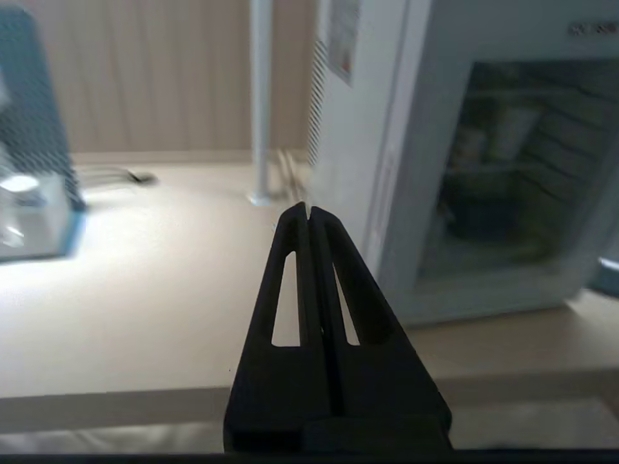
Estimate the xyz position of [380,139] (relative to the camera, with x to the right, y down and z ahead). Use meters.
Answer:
(0.084, -0.111, 0.518)

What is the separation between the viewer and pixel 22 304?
63.8cm

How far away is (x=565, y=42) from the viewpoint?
45.4 centimetres

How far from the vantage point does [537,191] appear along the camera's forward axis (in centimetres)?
73.4

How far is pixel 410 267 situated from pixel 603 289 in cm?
42.4

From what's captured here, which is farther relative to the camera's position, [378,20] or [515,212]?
[515,212]

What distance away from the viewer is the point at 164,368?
56.5 cm

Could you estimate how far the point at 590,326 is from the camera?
0.71 m

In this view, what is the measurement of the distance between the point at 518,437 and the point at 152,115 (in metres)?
1.10

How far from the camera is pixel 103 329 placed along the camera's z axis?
61.0 centimetres

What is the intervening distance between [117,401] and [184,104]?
715 millimetres

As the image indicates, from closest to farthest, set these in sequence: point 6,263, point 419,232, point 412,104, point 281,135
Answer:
point 412,104 → point 419,232 → point 6,263 → point 281,135

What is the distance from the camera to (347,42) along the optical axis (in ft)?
1.93

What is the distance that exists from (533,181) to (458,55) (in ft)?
1.30

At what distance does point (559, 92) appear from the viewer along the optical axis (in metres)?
0.64

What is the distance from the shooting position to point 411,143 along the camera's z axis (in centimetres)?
46.9

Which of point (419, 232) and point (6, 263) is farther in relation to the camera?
point (6, 263)

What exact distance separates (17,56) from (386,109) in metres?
0.63

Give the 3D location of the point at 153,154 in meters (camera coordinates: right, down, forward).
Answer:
(-0.402, -0.199, 1.056)

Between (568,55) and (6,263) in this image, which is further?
(6,263)

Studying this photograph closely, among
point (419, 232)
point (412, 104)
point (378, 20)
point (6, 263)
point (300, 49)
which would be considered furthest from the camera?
point (300, 49)

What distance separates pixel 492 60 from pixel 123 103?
0.84 m

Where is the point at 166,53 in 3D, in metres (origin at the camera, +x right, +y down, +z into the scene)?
(-0.326, -0.404, 0.933)
